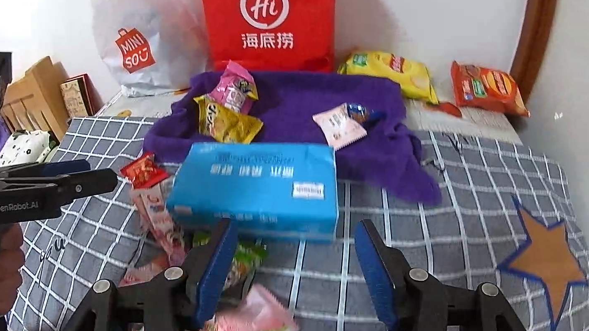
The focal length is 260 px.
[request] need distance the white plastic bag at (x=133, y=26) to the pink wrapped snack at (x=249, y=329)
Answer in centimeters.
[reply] Approx. 49.6 cm
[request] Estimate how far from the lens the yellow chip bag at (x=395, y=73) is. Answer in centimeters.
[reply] Approx. 42.4 cm
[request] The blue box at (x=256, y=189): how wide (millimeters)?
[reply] Approx. 91 mm
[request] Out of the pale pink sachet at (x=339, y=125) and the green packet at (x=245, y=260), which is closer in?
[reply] The green packet
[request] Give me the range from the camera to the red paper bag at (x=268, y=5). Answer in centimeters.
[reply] Approx. 36.6 cm
